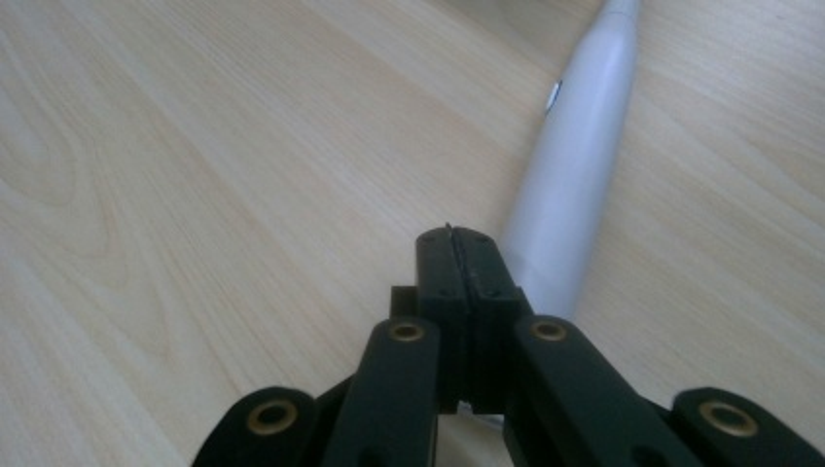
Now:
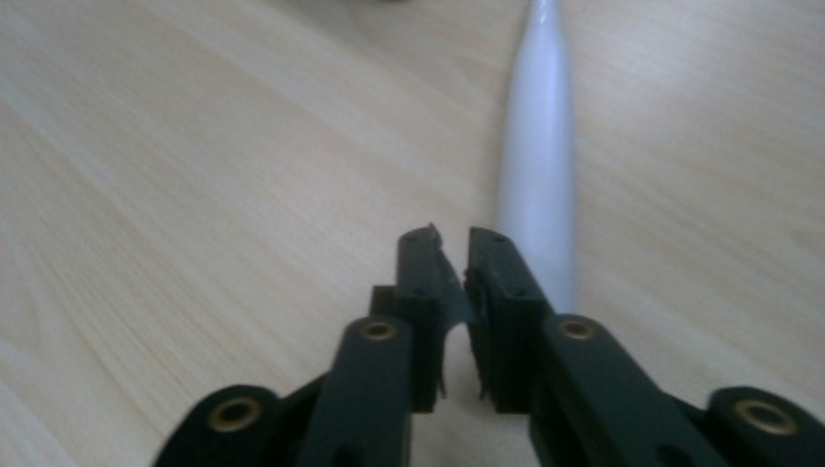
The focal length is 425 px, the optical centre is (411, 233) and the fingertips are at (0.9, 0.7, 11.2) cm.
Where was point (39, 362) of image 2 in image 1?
[163, 365]
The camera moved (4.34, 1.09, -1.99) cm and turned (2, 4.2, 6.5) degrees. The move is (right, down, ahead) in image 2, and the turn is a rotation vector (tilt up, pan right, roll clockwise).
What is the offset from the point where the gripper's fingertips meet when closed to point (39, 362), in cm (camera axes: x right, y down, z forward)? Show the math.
In image 1: (163, 365)
Lens distortion: small
With the camera's turn undone = (163, 365) rotated by (-2, -4.2, -6.5) degrees = (134, 419)
Shift in x = 134 - 39 = 95 px
Pixels from centre = 134 - 411 = -277 px
Depth = (focal length * move right - pixels from centre * move ahead) / shift = (425 * 4.34 - (-277) * (-1.99)) / 95 = (1844.5 - 551.23) / 95 = 1293.27 / 95 = 13.6 cm
Right of the camera = (x - centre x) * depth / focal length = (39 - 411) * 13.6 / 425 = -11.9 cm
Down from the camera = (y - centre y) * depth / focal length = (362 - 233) * 13.6 / 425 = 4.1 cm
From the fingertips = (right, down, depth) - fingertips = (-11.9, 4.1, 13.6) - (0.9, 0.7, 11.2) = (-12.8, 3.4, 2.4) cm
If I closed now, would that point be between the fingertips? no
